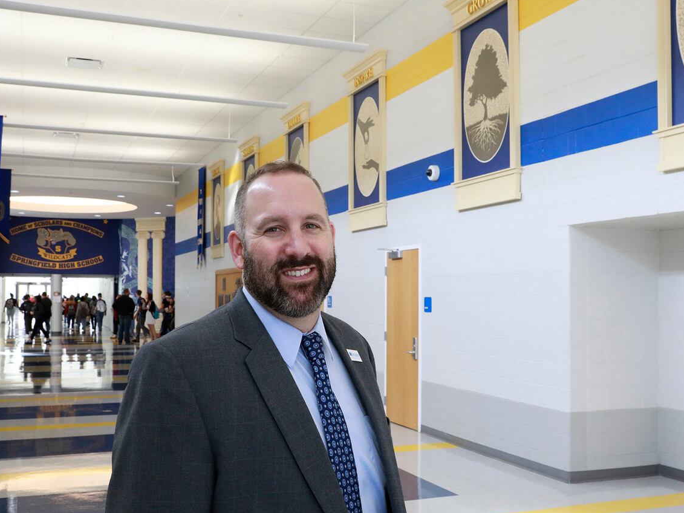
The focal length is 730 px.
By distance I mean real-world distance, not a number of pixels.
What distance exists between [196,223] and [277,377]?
18.4m

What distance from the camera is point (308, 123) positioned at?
1164cm

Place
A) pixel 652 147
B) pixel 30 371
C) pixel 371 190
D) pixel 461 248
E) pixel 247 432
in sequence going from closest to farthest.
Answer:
pixel 247 432
pixel 652 147
pixel 461 248
pixel 371 190
pixel 30 371

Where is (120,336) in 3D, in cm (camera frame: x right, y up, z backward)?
(-671, -243, -2222)

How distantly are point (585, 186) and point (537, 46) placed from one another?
4.55 ft

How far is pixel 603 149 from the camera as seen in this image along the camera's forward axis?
18.6 feet

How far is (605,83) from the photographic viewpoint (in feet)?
18.5

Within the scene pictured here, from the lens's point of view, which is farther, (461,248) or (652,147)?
(461,248)

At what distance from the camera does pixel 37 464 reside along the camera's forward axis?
6.32 meters

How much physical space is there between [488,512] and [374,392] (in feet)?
12.4

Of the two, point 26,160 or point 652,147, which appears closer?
point 652,147

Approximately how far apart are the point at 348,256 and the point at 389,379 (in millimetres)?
2039

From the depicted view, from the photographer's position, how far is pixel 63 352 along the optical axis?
1830cm

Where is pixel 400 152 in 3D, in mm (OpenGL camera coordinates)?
(690, 1224, -8674)

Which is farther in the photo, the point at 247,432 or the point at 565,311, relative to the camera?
the point at 565,311

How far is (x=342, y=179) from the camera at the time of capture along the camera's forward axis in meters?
10.4

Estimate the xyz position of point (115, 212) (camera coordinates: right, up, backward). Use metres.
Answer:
(-7.90, 1.52, -25.67)

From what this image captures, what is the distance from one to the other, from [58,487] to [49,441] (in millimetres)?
1932

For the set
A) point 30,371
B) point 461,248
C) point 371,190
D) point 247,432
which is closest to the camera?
point 247,432

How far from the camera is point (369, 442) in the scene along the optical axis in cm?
153

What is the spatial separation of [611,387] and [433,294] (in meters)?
2.35

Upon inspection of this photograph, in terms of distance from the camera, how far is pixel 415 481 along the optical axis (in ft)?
19.0

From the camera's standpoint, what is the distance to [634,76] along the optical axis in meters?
5.39
